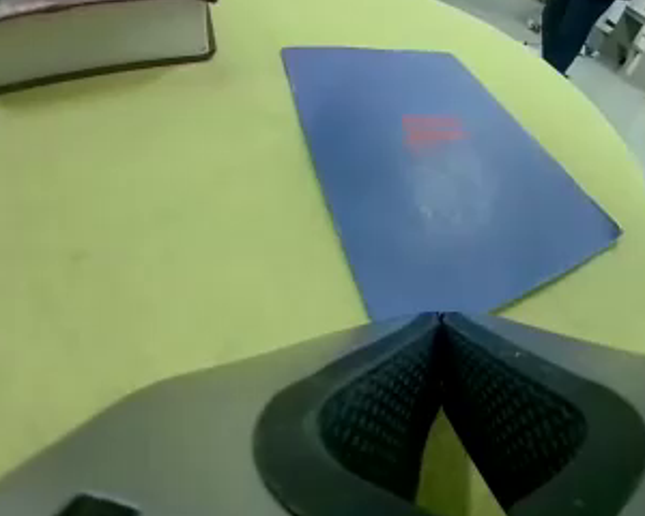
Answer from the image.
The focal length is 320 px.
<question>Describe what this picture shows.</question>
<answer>A gripper reaches over a yellow-green table holding a thin blue booklet with red markings and, at the top left, part of a thick book, with a person's leg visible in the background.</answer>
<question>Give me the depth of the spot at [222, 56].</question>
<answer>0.203 m</answer>
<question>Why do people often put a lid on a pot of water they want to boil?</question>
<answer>The lid traps heat, so the water boils sooner.</answer>
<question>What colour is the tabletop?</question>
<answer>Yellow-green</answer>
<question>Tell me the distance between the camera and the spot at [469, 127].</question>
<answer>0.182 m</answer>
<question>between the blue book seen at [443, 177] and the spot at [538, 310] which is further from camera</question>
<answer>the blue book seen at [443, 177]</answer>
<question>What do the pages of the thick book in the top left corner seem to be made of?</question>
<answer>They seem to be made of paper.</answer>
